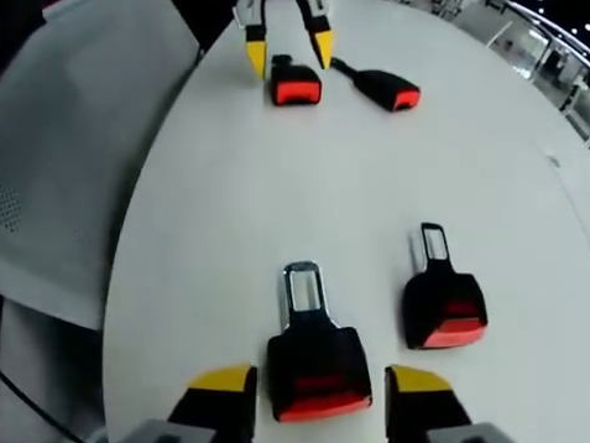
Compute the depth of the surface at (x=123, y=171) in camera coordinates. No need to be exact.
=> About 22cm.
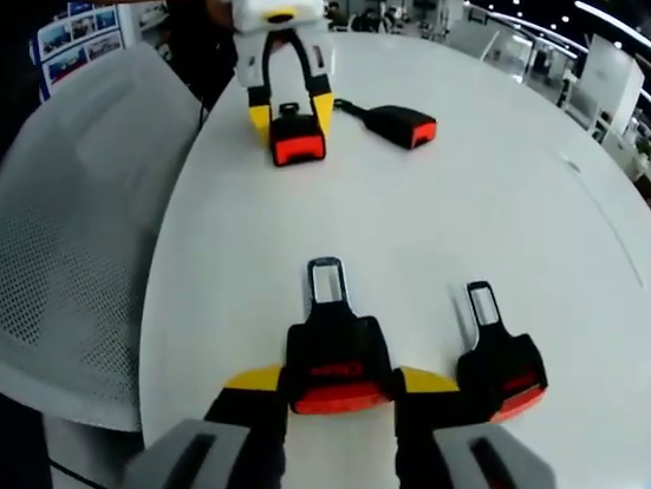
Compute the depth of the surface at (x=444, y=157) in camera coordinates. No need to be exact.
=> About 23cm.
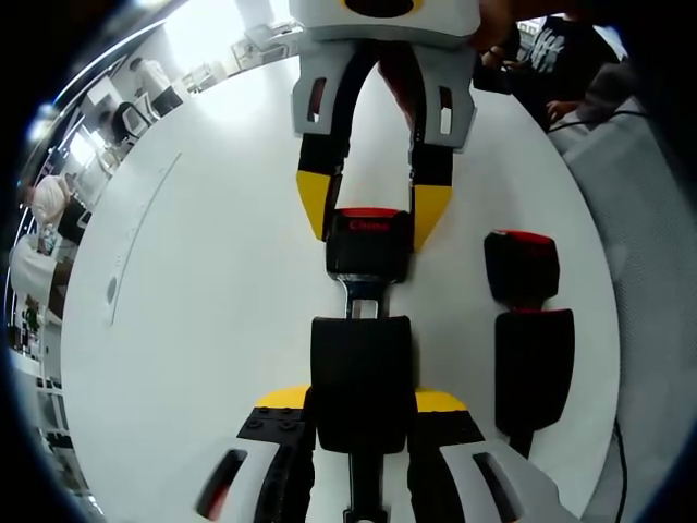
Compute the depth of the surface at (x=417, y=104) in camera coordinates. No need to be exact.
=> About 10cm.
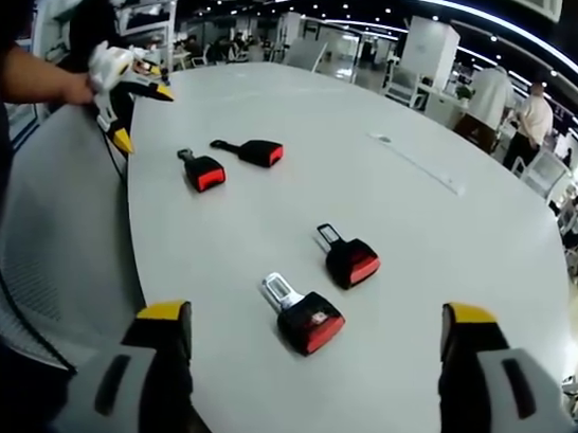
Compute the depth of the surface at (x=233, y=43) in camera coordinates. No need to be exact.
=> About 401cm.
